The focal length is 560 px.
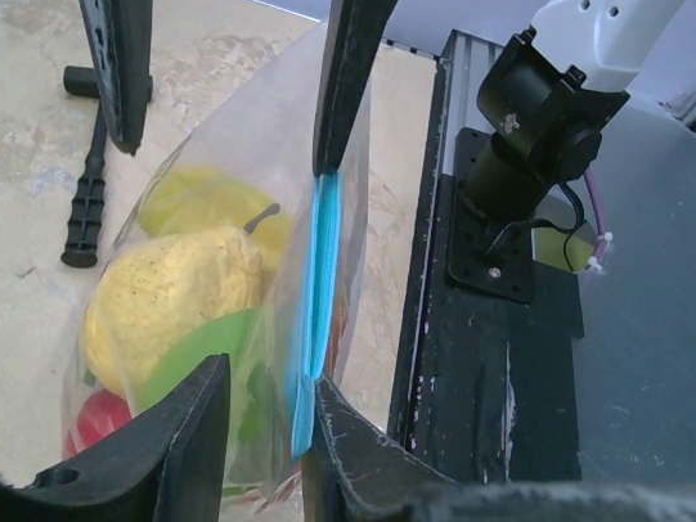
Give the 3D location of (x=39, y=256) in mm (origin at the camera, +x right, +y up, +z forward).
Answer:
(-209, 3, 355)

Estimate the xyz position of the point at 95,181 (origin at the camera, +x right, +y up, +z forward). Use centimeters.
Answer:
(-18.8, 5.9, 39.6)

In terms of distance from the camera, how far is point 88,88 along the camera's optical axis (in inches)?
17.82

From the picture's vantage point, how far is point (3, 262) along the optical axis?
34.5cm

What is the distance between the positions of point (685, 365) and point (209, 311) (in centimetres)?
39.6

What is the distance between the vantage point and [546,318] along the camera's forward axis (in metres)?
0.440

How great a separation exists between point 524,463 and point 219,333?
241 millimetres

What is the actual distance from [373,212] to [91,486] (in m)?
0.417

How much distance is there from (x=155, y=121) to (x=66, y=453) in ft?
0.956

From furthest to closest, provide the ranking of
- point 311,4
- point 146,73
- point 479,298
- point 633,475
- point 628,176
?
point 311,4
point 628,176
point 479,298
point 633,475
point 146,73

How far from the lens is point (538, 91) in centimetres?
38.7

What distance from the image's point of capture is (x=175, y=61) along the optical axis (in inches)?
20.77

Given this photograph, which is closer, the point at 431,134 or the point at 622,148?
the point at 431,134

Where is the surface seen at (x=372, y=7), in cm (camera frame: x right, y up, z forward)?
(0.5, 5.1, 11.3)

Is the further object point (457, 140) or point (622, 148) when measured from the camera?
point (622, 148)

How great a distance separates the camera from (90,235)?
367 mm

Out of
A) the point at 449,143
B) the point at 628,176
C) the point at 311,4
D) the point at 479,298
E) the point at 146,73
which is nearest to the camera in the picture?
the point at 146,73

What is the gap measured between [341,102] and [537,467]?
311mm

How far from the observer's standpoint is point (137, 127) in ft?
0.414

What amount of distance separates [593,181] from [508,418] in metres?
0.261

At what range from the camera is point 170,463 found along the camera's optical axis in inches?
3.05

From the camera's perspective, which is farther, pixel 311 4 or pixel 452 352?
pixel 311 4

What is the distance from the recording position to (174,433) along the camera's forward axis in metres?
0.088
